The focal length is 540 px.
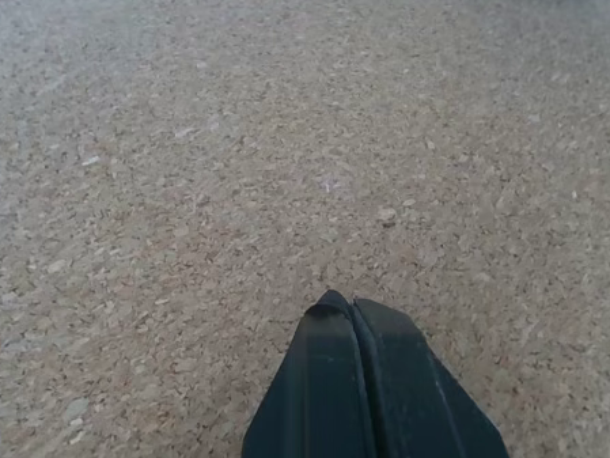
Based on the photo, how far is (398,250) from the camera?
11.7 centimetres

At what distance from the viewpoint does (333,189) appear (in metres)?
0.131

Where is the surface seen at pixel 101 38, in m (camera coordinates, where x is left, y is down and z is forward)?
(0.068, -0.063, 0.181)

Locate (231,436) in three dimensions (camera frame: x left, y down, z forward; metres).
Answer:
(0.012, 0.035, 0.087)

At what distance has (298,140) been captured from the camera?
14.4 centimetres

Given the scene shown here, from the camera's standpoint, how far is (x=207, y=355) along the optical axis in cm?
9.8

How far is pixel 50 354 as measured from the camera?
0.098 meters

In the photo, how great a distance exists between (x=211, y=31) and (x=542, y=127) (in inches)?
4.36

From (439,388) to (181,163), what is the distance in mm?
90

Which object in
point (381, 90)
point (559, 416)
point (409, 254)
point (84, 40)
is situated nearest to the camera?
point (559, 416)

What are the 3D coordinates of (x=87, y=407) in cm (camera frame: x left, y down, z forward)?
(3.8, 3.1, 9.0)

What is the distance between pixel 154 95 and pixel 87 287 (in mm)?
71

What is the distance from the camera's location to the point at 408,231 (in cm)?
12.1

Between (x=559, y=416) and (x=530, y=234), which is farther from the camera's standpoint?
(x=530, y=234)

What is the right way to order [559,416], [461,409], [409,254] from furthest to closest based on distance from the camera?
[409,254]
[559,416]
[461,409]

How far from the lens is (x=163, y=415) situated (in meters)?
0.090

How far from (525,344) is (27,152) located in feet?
0.418

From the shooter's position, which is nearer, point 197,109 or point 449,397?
point 449,397

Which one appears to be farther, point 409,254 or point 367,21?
point 367,21

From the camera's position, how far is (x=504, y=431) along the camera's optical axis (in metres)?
0.089

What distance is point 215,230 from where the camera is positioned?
12.1cm

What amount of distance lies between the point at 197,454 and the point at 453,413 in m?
0.043

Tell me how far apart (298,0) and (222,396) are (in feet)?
0.525
